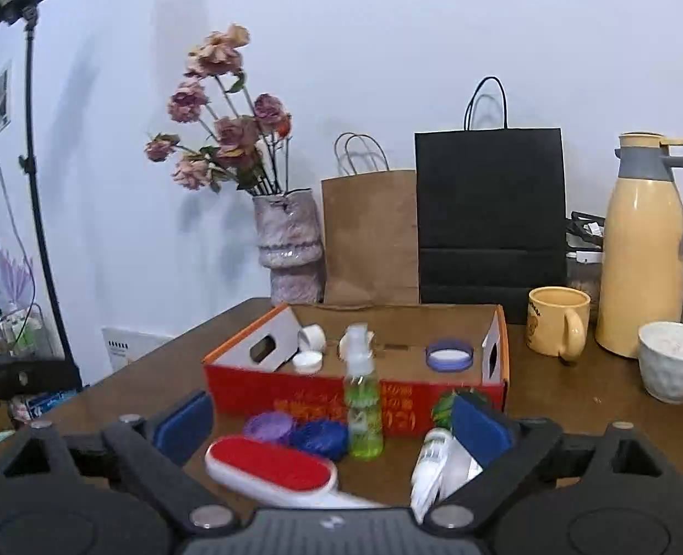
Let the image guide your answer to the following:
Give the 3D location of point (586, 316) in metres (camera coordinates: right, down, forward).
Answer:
(0.344, 0.051, 0.499)

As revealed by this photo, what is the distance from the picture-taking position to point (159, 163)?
3.406ft

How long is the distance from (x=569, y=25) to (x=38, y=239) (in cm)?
127.2

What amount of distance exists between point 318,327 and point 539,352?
329 mm

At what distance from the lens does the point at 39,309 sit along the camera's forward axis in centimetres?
155.4

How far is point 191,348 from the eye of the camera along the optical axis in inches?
26.93

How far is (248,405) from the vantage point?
444 millimetres

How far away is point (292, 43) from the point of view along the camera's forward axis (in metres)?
0.80

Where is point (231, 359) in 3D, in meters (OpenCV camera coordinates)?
(-0.136, 0.100, 0.487)

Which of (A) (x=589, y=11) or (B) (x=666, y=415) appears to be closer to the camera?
(B) (x=666, y=415)

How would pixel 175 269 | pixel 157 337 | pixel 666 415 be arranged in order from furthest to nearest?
1. pixel 157 337
2. pixel 175 269
3. pixel 666 415

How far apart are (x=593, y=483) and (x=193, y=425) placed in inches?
3.95

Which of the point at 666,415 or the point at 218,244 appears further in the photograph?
the point at 218,244

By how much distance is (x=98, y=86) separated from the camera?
3.527 ft

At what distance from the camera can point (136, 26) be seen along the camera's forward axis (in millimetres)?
957

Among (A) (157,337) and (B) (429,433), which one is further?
(A) (157,337)

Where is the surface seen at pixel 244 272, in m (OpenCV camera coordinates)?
(-0.244, -0.013, 1.010)

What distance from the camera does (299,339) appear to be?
0.63 metres

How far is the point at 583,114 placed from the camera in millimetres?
616

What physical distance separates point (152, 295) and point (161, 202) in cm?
30.1

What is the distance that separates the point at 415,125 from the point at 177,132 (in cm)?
63.0

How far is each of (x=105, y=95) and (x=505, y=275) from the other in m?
1.26

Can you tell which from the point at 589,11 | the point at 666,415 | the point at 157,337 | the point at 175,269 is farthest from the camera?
the point at 157,337
